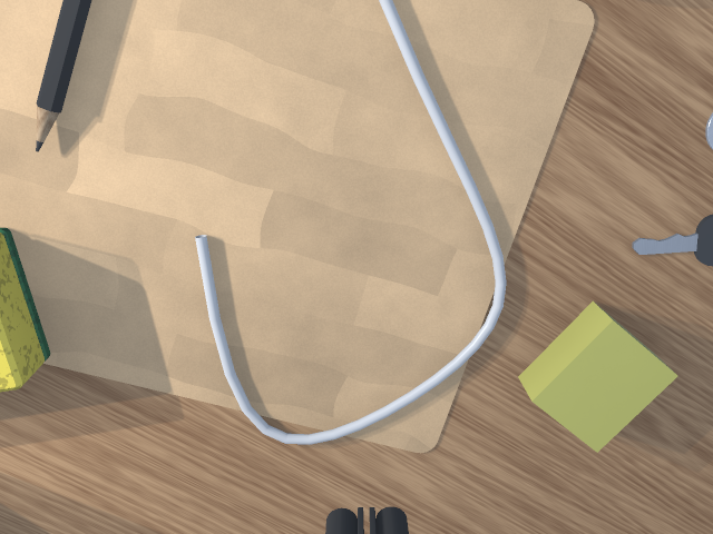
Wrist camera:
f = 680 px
Query: The block seen at (595, 377) — depth in m?
Result: Around 0.312 m
Query: I'm trying to tell which is farther from the camera, point (65, 0) or the key seen at (682, 243).
Result: The key seen at (682, 243)
Query: Is the distance from the camera to point (231, 328) smaller than the distance from the camera to the pencil seen at (60, 65)? True or false?
Result: False
Query: the depth at point (13, 324) in m?
Result: Around 0.295 m
Query: What's nearer the camera in this picture, point (582, 30) or point (117, 403)?
Result: Point (582, 30)
Query: Can you estimate how far the key seen at (682, 243) is from the pencil seen at (60, 65) in m?
Result: Around 0.285 m
Query: quick q: point (638, 495) under 0.68 m from the cam? True or false?
Result: True
Query: Tell me the distance between point (582, 30) and the block seen at (595, 377). (Unit: m)
Result: Around 0.154 m
